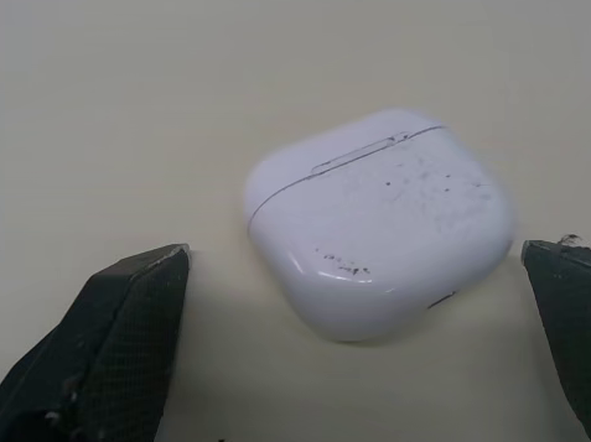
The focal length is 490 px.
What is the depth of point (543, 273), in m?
0.087
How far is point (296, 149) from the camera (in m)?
0.101
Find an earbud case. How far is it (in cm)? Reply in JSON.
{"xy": [378, 222], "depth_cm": 9.0}
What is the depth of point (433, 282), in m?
0.087
